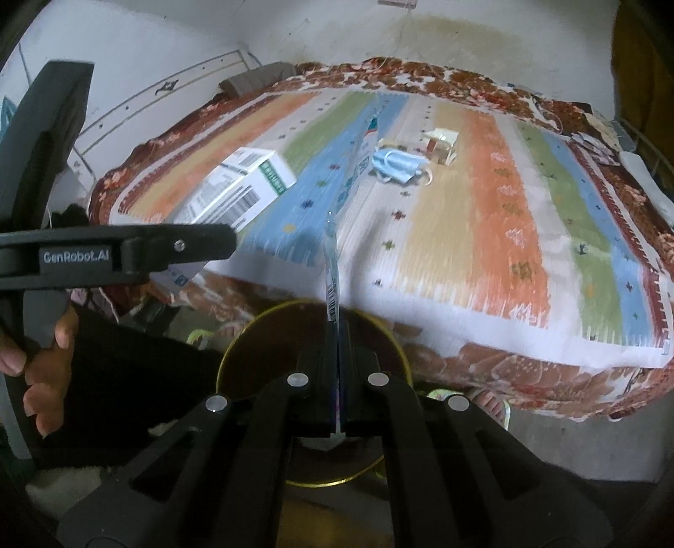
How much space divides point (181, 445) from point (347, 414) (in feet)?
0.16

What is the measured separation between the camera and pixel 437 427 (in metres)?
0.06

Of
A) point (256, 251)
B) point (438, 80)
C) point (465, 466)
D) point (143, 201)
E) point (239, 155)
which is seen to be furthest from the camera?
point (438, 80)

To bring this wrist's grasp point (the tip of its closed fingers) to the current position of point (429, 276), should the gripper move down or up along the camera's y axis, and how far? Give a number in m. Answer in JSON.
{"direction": "up", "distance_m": 0.025}

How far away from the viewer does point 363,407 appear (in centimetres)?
7.1

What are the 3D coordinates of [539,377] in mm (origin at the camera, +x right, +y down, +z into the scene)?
(295, 158, 259)

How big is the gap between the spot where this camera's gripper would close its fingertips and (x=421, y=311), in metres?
0.20

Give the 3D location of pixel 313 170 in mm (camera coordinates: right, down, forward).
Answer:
(-40, -182, 467)

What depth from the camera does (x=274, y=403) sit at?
68 mm

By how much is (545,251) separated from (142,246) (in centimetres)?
44.8

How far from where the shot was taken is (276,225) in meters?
0.38

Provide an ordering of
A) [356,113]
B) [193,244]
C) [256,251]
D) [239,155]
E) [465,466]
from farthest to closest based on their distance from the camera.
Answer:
[356,113] → [256,251] → [239,155] → [193,244] → [465,466]

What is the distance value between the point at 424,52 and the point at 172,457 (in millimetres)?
1433

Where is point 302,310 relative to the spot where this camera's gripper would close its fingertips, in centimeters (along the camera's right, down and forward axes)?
(-4.5, 2.4, 22.7)

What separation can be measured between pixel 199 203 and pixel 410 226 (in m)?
0.28

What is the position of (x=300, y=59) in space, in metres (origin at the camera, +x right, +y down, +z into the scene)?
(-0.190, -1.174, 1.112)

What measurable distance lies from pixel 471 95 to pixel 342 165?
0.80 meters

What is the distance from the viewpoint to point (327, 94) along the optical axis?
82.8cm

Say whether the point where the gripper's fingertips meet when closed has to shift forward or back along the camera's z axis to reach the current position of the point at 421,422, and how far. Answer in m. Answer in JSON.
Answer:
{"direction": "back", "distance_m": 0.071}

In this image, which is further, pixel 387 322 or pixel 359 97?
pixel 359 97

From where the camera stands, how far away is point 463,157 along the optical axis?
1.532ft

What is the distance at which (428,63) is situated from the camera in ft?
2.95

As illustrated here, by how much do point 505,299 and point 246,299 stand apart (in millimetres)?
402

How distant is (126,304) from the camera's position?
2.152 feet

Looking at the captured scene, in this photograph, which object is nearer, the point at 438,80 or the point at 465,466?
the point at 465,466

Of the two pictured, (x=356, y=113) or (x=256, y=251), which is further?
(x=356, y=113)

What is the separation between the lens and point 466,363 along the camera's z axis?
0.31 meters
